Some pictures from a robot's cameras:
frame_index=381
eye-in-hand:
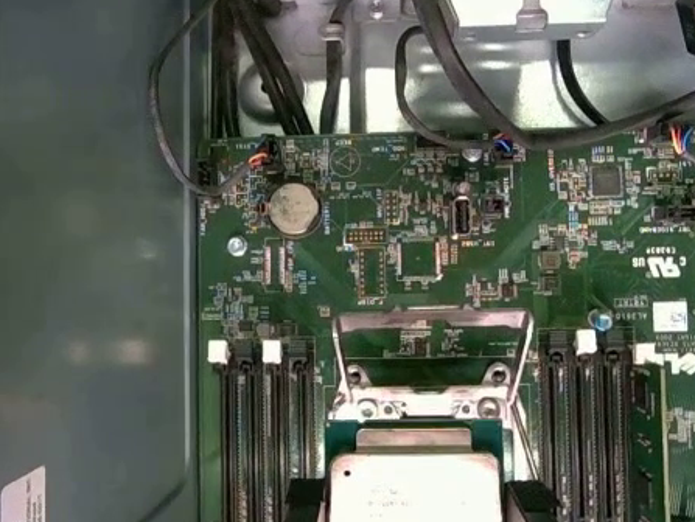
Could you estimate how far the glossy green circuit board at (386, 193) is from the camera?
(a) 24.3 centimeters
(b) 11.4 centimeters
a
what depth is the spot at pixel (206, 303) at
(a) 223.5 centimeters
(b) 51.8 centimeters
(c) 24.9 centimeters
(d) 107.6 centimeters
c
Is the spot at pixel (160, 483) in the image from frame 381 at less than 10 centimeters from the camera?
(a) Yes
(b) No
b
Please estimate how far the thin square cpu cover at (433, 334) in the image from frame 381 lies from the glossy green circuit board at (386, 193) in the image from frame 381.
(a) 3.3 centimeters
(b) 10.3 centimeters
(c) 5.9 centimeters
c
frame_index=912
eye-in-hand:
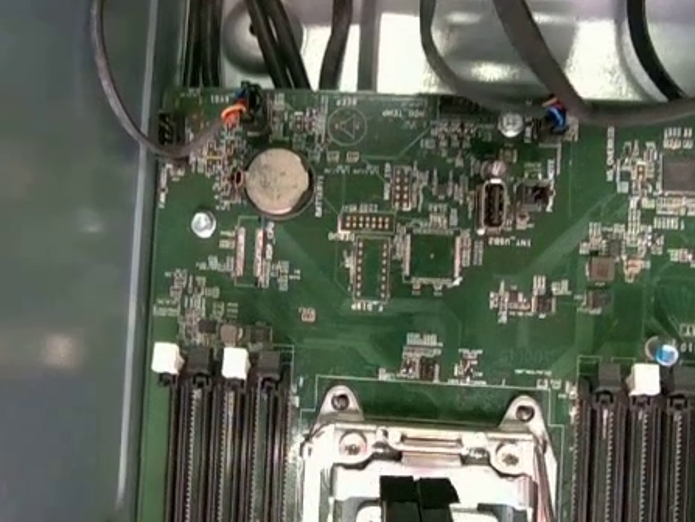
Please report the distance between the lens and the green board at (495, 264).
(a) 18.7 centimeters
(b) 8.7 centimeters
a
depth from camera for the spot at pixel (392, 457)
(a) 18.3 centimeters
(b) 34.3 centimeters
a
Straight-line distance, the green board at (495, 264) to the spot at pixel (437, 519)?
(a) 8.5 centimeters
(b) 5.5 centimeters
a
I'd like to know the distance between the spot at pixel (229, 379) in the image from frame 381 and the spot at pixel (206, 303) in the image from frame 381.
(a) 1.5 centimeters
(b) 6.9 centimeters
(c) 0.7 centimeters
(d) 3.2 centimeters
d
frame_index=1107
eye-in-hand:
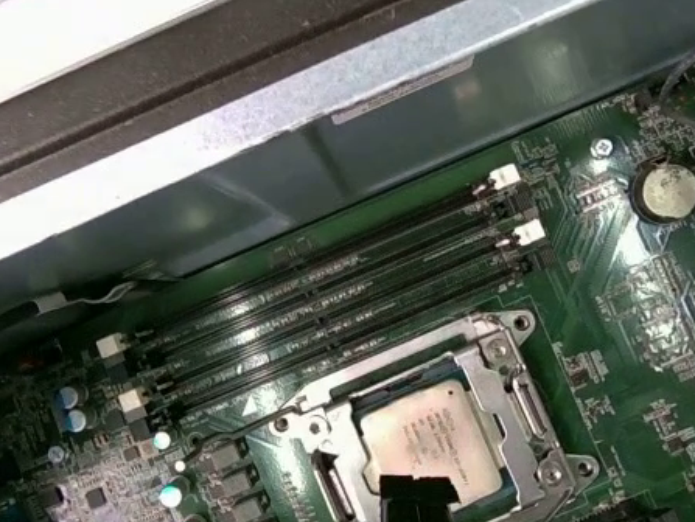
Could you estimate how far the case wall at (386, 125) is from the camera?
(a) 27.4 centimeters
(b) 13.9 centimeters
b
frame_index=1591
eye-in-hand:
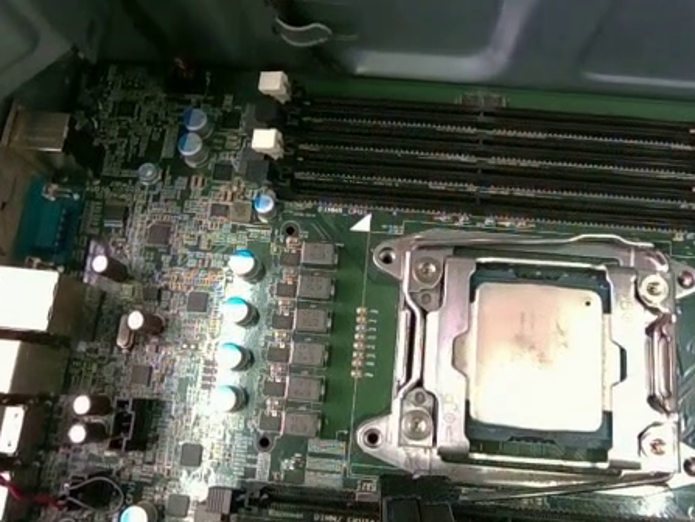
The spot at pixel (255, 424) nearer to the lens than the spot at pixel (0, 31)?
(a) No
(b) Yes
a
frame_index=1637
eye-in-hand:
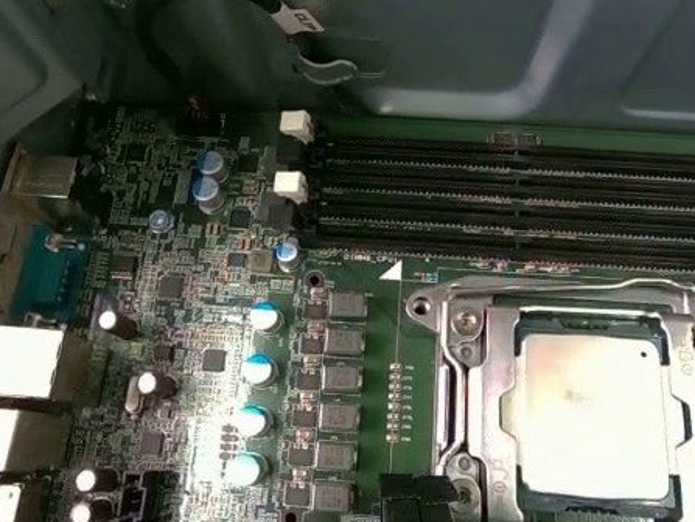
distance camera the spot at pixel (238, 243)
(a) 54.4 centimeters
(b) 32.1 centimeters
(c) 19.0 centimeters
c
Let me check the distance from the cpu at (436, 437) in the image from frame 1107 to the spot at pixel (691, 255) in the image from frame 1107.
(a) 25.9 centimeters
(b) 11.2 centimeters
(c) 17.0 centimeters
b
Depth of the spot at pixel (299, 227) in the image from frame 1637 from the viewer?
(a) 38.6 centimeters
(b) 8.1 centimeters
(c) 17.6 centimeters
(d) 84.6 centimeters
c
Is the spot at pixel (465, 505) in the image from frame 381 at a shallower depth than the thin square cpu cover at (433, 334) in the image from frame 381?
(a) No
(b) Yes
b
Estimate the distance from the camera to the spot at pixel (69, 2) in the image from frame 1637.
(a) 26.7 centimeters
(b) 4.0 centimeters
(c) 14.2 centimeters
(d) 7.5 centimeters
c
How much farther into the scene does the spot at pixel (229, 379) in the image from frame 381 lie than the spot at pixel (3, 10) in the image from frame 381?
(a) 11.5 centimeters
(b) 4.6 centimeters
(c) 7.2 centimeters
a
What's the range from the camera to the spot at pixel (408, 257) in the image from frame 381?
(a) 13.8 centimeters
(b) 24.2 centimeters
b
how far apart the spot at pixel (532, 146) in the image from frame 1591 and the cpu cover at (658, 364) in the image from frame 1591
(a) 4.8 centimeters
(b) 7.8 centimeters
b
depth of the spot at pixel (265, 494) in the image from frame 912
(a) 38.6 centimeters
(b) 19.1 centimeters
b
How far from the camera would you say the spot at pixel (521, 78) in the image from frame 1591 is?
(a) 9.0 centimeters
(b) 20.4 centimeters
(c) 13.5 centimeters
b
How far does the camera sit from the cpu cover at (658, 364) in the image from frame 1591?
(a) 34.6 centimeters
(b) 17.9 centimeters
b
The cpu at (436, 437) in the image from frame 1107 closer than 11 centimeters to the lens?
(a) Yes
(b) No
b
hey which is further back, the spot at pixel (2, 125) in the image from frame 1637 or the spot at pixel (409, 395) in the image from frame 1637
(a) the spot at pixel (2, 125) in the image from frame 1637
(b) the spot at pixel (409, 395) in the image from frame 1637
b
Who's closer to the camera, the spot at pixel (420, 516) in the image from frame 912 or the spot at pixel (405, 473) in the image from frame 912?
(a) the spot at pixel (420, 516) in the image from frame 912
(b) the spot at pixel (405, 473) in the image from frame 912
a
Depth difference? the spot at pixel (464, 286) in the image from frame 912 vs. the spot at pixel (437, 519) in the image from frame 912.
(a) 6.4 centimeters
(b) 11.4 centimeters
a
